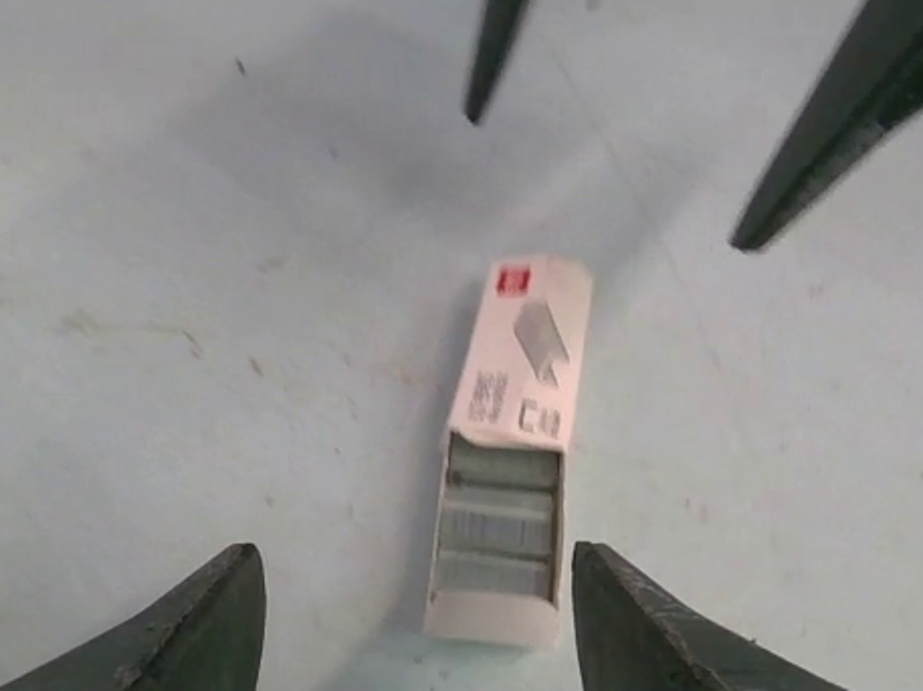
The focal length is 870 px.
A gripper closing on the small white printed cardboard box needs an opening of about 28 mm.
